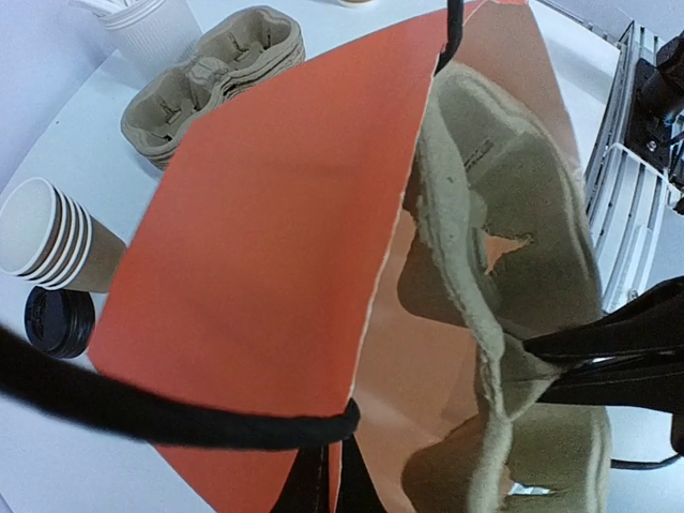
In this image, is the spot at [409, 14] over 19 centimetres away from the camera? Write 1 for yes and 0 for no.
1
